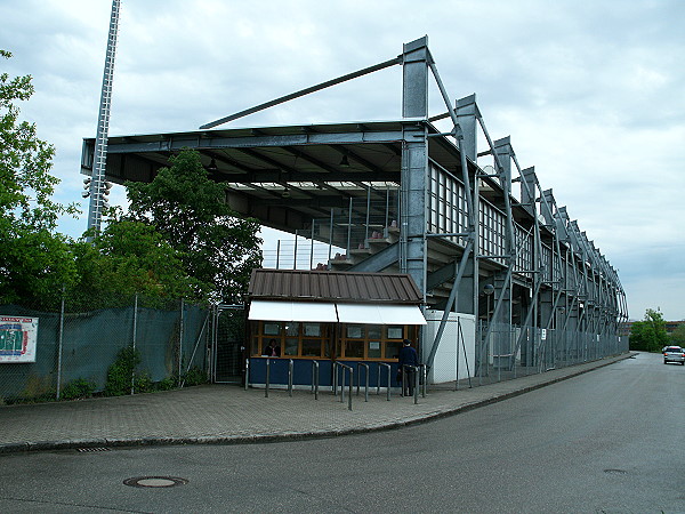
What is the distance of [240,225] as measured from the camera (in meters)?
27.5

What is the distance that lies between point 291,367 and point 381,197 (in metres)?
11.6

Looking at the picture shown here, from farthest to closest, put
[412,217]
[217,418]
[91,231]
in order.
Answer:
1. [412,217]
2. [91,231]
3. [217,418]

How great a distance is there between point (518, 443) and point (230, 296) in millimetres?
17011

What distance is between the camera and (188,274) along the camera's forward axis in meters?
26.3

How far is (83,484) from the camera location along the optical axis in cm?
791

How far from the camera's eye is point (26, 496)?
7.25 m

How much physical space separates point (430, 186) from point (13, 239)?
16.4 metres

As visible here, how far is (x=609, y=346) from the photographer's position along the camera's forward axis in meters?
79.3

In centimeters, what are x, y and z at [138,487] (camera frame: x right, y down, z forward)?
(-231, 261, 788)

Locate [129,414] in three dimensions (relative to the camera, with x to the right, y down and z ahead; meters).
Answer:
(-4.22, 3.11, 13.79)

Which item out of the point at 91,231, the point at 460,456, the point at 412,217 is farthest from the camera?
the point at 412,217

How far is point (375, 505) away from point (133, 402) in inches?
394

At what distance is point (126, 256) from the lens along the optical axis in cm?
2111

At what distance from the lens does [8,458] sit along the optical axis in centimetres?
950

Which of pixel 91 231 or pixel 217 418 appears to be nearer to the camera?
pixel 217 418

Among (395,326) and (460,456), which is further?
(395,326)

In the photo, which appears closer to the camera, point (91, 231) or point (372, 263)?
point (91, 231)

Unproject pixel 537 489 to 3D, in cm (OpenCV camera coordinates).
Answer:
(228, 272, 814)

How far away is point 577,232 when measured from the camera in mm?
62688

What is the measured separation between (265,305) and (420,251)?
22.1ft

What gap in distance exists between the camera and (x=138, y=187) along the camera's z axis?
2644 cm

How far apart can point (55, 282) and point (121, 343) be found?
124 inches
